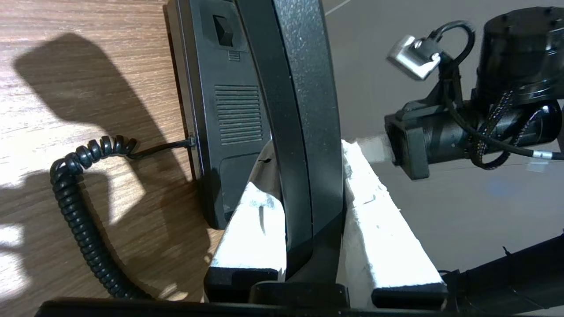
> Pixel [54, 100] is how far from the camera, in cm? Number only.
21.5
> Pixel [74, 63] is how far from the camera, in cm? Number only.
22.6
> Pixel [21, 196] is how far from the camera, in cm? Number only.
20.5
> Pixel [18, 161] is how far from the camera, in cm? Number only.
20.1
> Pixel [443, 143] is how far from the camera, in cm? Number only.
27.1
